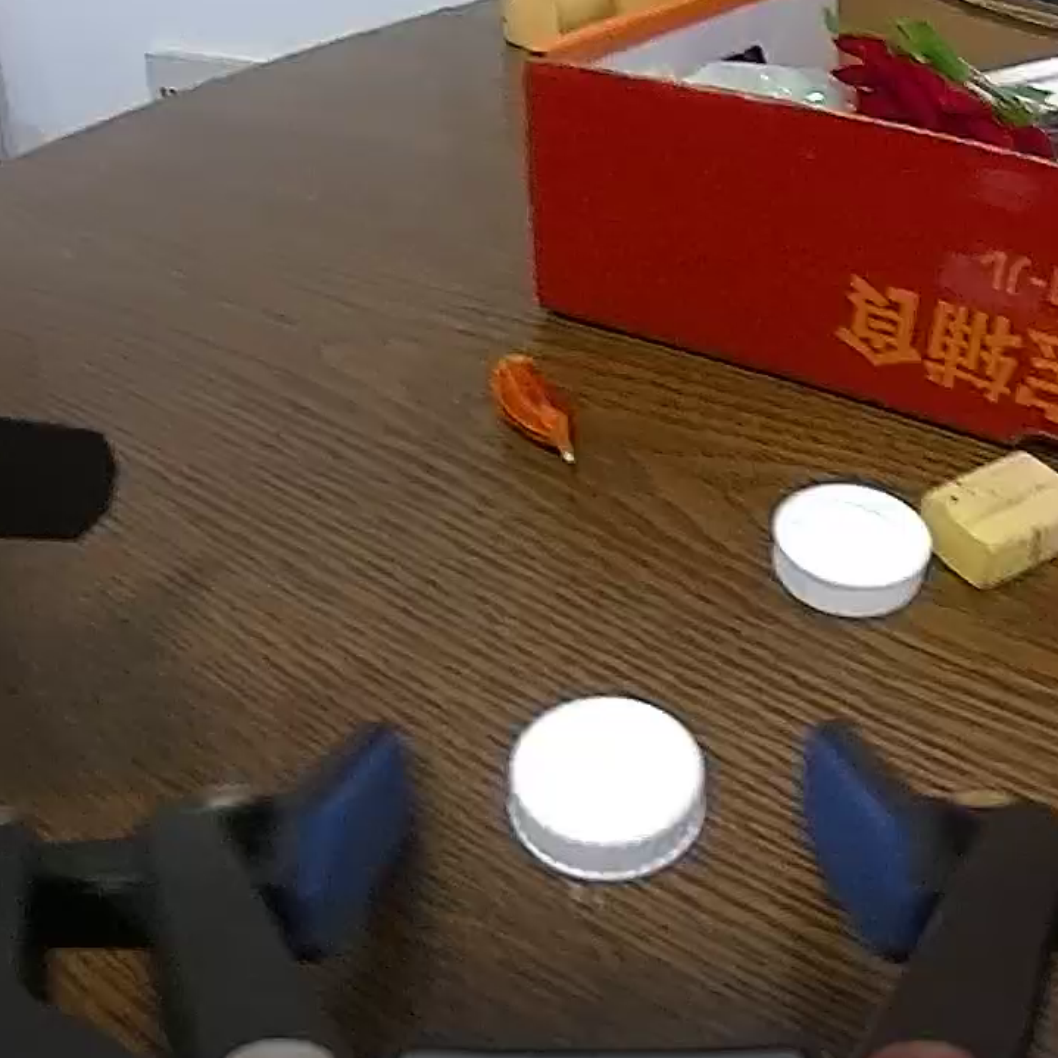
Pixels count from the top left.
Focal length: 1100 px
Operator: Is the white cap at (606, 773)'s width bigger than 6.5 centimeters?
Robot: Nope.
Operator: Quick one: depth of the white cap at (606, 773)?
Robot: 15.9 centimeters.
